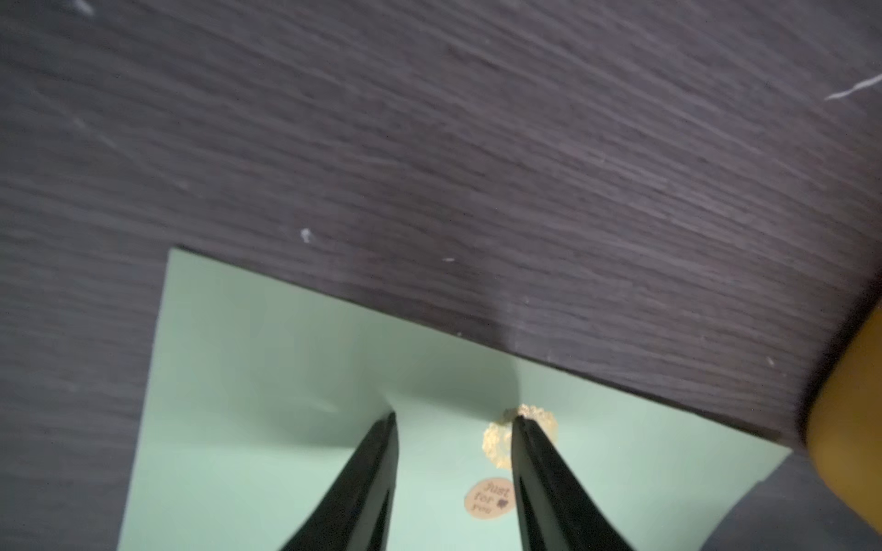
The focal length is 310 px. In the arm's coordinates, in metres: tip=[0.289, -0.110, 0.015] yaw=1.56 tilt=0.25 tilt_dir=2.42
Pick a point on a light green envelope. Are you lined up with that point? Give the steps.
Light green envelope: pixel (280, 368)
Where the gripper would land: (445, 430)
Offset right in the picture ≈ -0.045 m
Offset up in the picture ≈ 0.026 m
Picture right, in the arm's axes = (cos(yaw), sin(yaw)) = (cos(1.56), sin(1.56)) = (0.011, 1.000)
Picture up, in the arm's axes = (-sin(yaw), cos(yaw)) = (-1.000, 0.011)
Move = offset right · picture right + offset up · picture up = -0.045 · (0.011, 1.000) + 0.026 · (-1.000, 0.011) = (-0.026, -0.045) m
Target = tip + move = (0.289, -0.110) + (-0.026, -0.045) = (0.263, -0.155) m
Length of the move = √((-0.026)² + (-0.045)²) = 0.052 m
Lined up (within 0.02 m)? 0.052 ≥ 0.02, so no
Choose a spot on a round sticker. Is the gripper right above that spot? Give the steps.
Round sticker: pixel (491, 496)
Where the gripper would land: (445, 430)
Offset right in the picture ≈ 0.016 m
Offset up in the picture ≈ -0.030 m
Picture right, in the arm's axes = (cos(yaw), sin(yaw)) = (cos(1.56), sin(1.56)) = (0.011, 1.000)
Picture up, in the arm's axes = (-sin(yaw), cos(yaw)) = (-1.000, 0.011)
Move = offset right · picture right + offset up · picture up = 0.016 · (0.011, 1.000) + (-0.030) · (-1.000, 0.011) = (0.030, 0.016) m
Target = tip + move = (0.289, -0.110) + (0.030, 0.016) = (0.319, -0.094) m
Length of the move = √(0.030² + 0.016²) = 0.034 m
Lined up (within 0.02 m)? 0.034 ≥ 0.02, so no
